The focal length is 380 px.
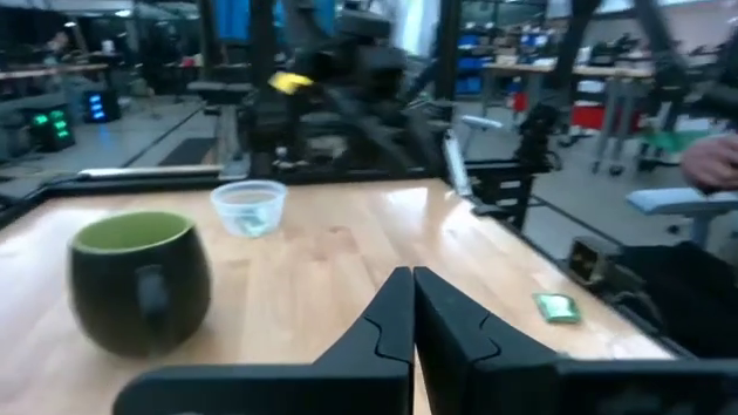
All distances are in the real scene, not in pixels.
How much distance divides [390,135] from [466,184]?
38.6 cm

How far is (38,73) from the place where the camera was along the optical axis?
369.8 centimetres

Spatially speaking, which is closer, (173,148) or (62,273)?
(62,273)

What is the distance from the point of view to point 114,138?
3.894 metres

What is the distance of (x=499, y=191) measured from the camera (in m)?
0.897

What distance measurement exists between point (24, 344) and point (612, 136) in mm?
4647

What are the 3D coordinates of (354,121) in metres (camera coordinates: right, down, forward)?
(-0.015, -0.091, 0.403)

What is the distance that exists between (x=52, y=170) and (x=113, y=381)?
3.502m

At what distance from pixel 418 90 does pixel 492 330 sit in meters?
0.786

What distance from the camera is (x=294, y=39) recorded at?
529mm

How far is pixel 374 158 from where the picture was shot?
1.313ft

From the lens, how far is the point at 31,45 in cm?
372.6

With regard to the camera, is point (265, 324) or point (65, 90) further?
point (65, 90)

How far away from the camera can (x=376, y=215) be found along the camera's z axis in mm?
637

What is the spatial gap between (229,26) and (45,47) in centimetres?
408.4

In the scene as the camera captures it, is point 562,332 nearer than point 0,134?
Yes

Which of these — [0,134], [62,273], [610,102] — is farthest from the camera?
[610,102]

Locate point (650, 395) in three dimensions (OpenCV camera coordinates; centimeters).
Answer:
(2.7, 1.8, 3.5)

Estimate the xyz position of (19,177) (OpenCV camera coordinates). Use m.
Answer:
(-2.572, -0.220, 2.795)

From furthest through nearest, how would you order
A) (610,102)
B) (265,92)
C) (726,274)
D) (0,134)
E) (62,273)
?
(610,102), (0,134), (726,274), (265,92), (62,273)

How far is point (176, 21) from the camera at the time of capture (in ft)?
14.655

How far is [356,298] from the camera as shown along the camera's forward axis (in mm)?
413

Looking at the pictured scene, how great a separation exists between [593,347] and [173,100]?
5.343 meters
